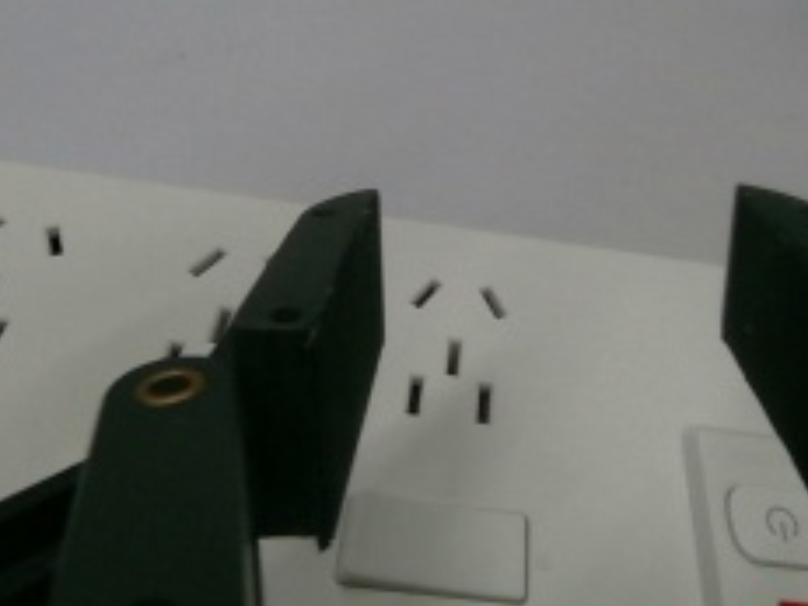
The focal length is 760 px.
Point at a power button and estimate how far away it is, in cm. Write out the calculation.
Location: (781, 530)
Edge pixels: (783, 488), (783, 565)
Apparent size = 565 − 488 = 77 px
True size ≈ 1.3 cm
Depth = focal length × true size ÷ apparent size = 760 × 1.3 ÷ 77 = 12.8 cm
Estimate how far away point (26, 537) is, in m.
0.063
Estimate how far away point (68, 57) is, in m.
0.225
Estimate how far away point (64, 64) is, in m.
0.222
